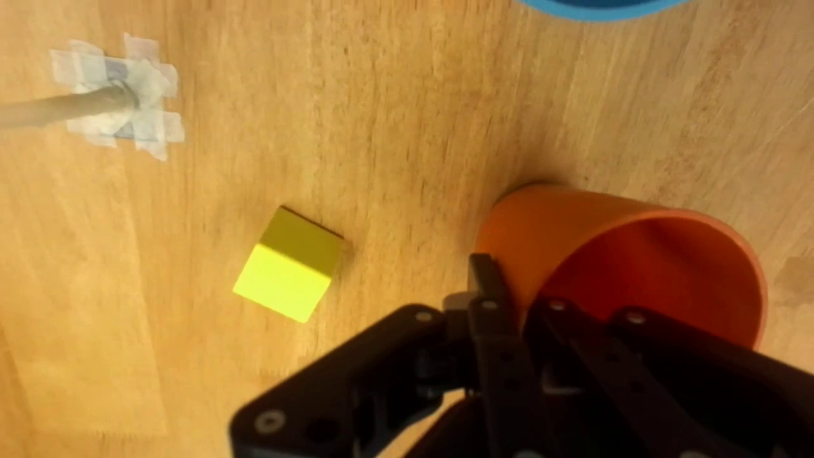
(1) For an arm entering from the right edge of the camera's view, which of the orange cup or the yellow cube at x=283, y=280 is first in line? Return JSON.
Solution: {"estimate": "the orange cup"}
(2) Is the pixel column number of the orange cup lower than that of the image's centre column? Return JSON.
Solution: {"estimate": "no"}
